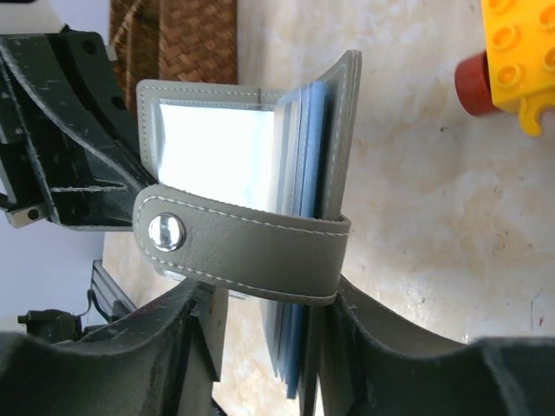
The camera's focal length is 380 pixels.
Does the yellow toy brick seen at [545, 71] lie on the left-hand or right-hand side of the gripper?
right
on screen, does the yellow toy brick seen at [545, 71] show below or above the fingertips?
above
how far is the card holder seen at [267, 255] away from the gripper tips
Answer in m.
0.063 meters
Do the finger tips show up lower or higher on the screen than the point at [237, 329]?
higher
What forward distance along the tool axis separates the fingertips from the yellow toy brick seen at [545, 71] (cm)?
4.4 centimeters
